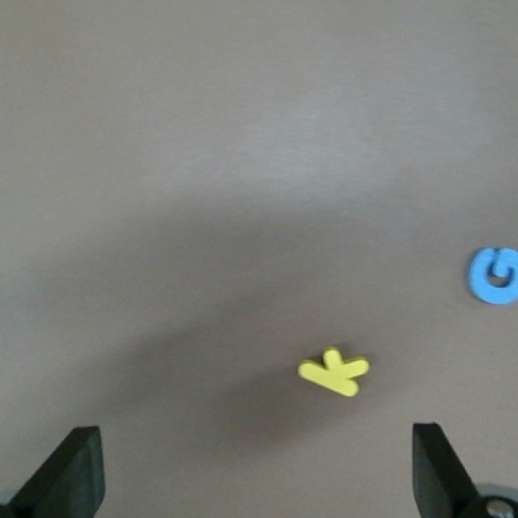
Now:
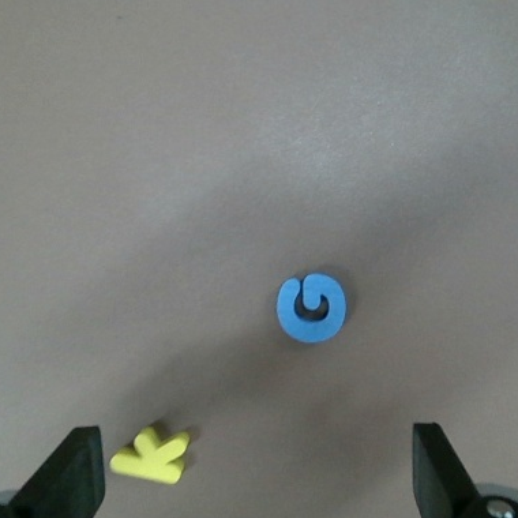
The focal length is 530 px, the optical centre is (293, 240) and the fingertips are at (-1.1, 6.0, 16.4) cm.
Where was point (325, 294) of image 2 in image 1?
[513, 266]
